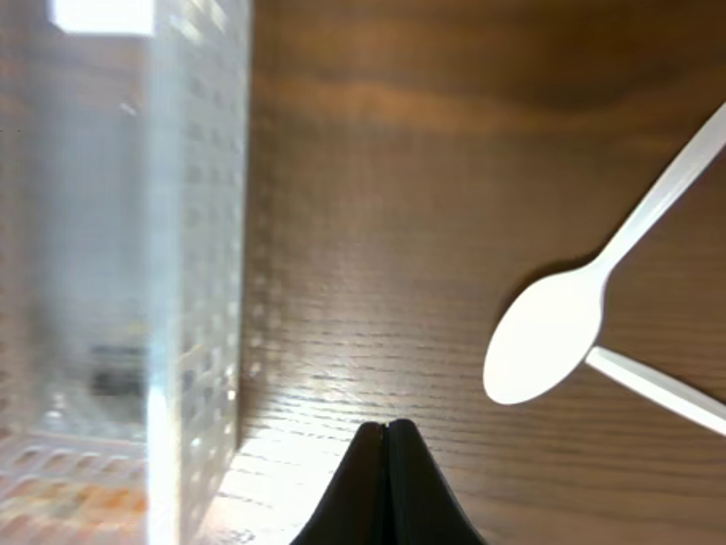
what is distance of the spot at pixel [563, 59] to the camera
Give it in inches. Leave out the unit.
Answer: 8.1
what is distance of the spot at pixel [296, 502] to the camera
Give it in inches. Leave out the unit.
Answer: 9.6
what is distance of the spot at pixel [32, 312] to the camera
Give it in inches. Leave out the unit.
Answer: 9.5
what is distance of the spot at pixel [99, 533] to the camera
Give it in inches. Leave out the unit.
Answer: 7.9
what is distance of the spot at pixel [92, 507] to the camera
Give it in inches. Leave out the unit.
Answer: 8.4
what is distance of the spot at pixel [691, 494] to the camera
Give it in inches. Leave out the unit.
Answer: 8.8
